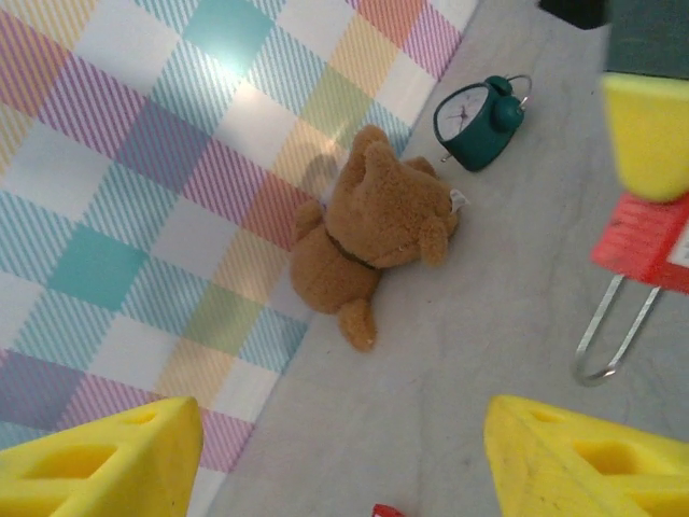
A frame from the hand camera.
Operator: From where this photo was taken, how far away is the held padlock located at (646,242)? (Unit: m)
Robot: The held padlock located at (646,242) sits about 0.125 metres away.
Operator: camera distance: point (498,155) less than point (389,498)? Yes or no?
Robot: No
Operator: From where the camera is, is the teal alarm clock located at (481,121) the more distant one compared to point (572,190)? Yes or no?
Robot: Yes
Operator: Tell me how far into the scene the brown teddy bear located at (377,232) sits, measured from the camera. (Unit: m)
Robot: Maybe 0.450 metres.
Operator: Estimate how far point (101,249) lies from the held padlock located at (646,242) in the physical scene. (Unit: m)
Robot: About 0.560 metres apart.
